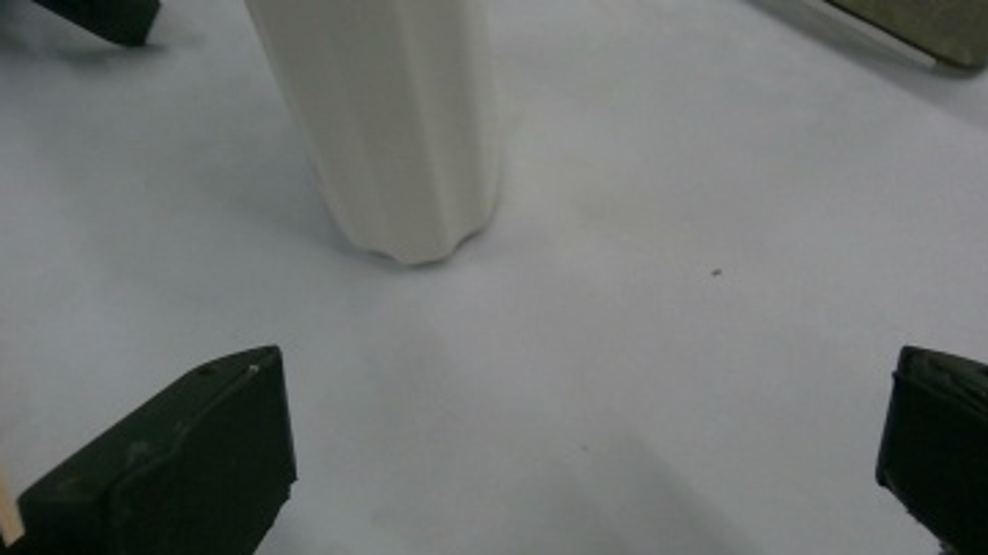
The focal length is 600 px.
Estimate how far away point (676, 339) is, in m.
0.158
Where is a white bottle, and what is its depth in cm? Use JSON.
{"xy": [377, 61], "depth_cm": 11.9}
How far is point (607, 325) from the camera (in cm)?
16.1
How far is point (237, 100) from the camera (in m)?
0.213
